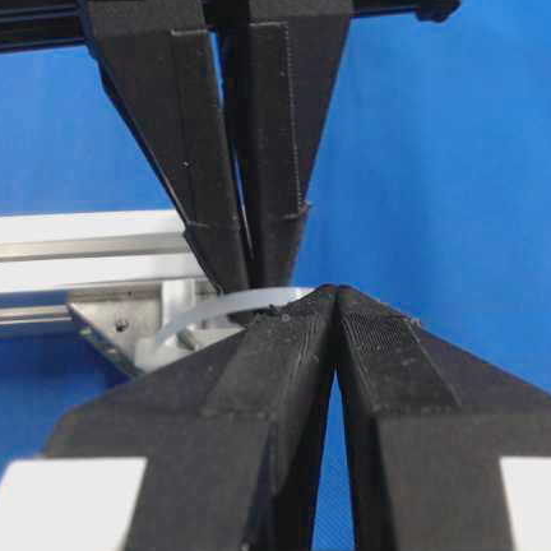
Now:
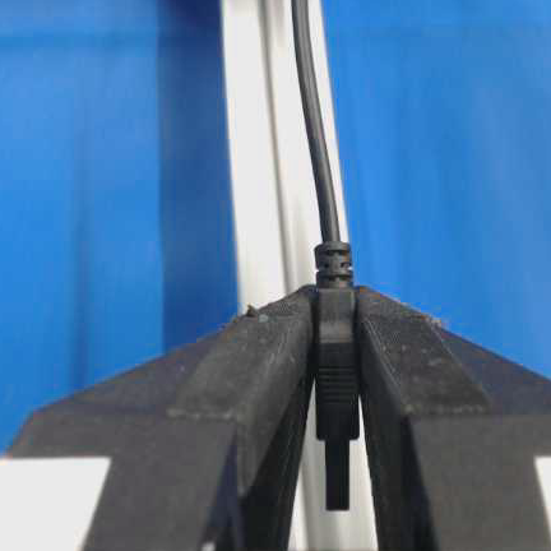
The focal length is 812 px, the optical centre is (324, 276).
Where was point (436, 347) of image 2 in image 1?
on the gripper
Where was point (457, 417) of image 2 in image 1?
on the gripper
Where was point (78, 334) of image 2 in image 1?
out of view
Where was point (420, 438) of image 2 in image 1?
on the gripper
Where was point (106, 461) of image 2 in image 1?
on the gripper
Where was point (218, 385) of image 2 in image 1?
on the gripper
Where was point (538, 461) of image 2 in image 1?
on the gripper
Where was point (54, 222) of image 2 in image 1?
out of view
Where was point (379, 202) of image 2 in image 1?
out of view
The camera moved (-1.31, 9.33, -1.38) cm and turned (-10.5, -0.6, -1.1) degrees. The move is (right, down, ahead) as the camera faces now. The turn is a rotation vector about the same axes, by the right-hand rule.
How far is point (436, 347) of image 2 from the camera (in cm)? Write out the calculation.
Match in image 1: it moves with the camera, so can't triangulate
Depth by eye ≈ 10.6 cm
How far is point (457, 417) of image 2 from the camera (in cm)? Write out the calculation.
Match in image 1: it moves with the camera, so can't triangulate
Depth by eye ≈ 7.5 cm
